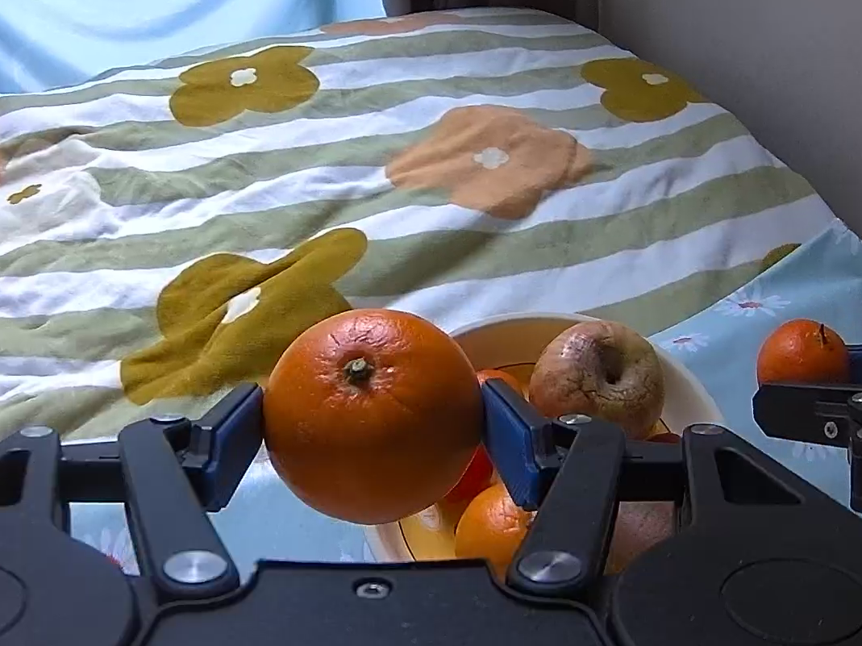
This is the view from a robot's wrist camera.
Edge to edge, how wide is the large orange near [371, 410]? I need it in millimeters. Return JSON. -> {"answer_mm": 50}
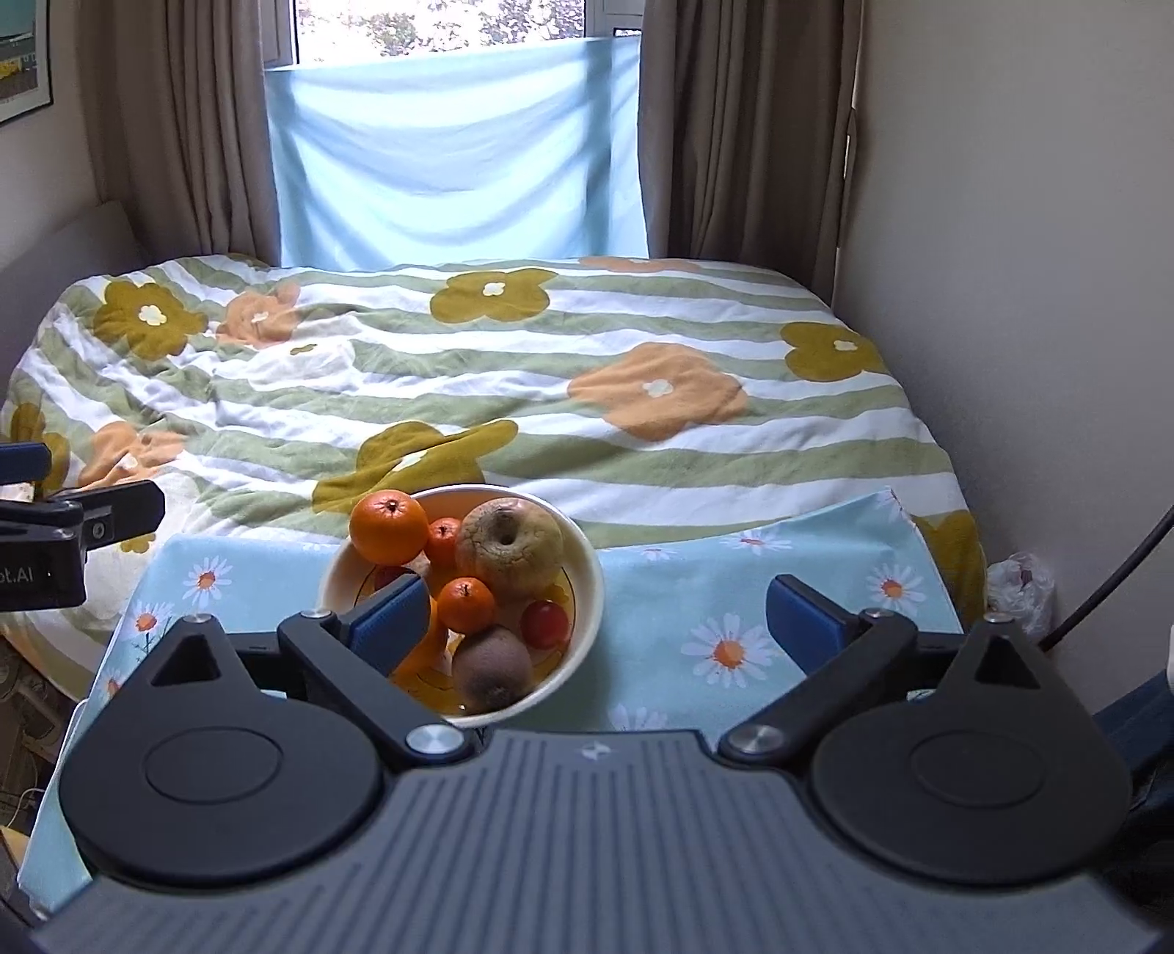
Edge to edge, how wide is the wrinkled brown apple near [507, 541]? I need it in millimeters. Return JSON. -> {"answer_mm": 70}
